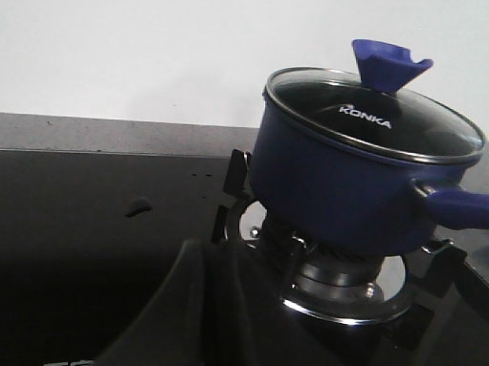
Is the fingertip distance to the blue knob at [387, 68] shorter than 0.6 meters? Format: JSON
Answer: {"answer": true}
